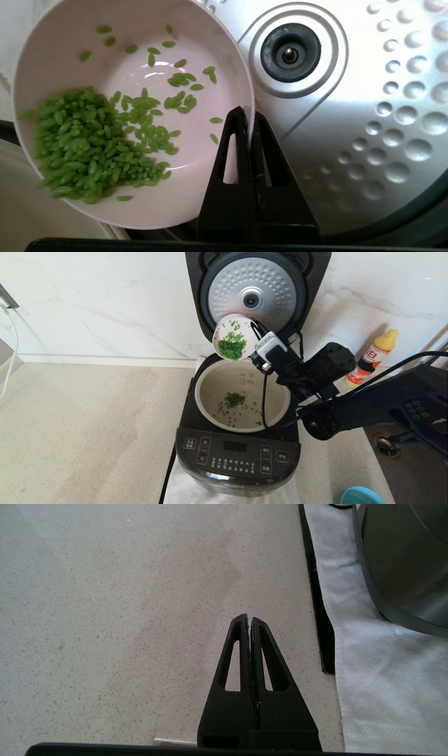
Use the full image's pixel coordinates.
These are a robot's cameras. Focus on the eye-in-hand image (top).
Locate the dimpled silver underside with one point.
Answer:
[367,105]

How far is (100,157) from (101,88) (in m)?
0.053

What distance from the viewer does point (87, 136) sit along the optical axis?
16.1 centimetres

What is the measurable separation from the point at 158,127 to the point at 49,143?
7.2 cm

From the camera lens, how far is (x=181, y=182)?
0.561 feet

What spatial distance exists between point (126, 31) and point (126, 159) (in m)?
0.091

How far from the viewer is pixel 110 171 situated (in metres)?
0.162

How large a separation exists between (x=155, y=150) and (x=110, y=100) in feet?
0.174

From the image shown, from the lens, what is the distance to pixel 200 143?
17.4 cm

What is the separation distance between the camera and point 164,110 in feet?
0.580

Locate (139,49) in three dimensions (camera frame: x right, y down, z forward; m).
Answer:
(-0.062, -0.056, 0.164)

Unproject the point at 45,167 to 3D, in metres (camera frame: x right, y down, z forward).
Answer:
(-0.117, 0.027, 0.145)

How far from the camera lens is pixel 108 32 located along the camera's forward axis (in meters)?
0.149

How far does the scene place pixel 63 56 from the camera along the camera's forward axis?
148mm

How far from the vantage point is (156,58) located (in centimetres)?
16.7
